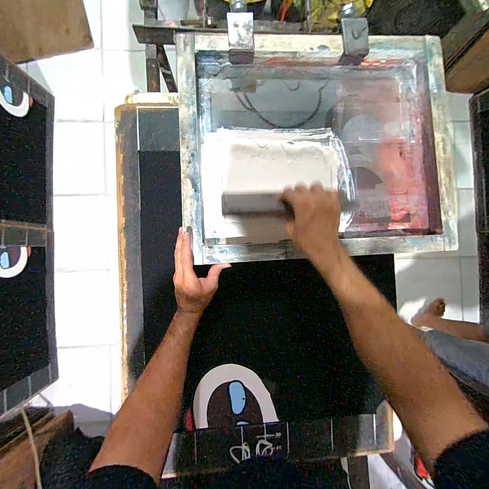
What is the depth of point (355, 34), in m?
0.464
